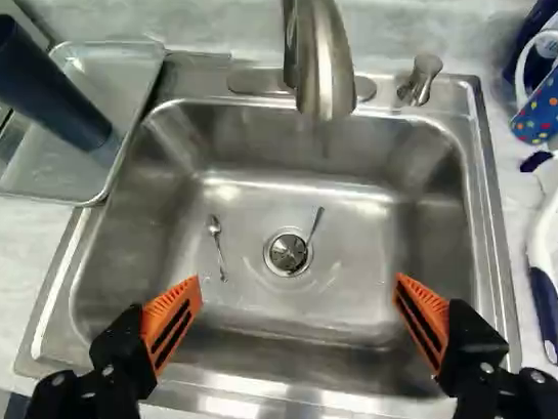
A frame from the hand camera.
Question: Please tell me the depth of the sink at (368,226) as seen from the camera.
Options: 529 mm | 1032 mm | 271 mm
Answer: 529 mm

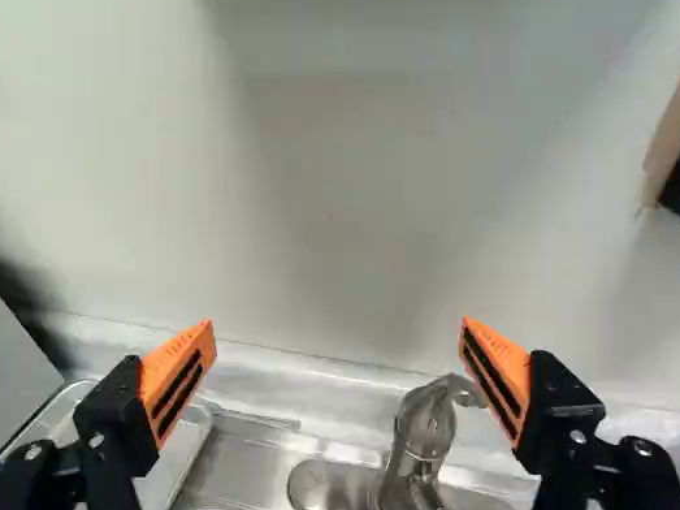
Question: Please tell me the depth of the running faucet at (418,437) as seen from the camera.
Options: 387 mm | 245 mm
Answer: 245 mm

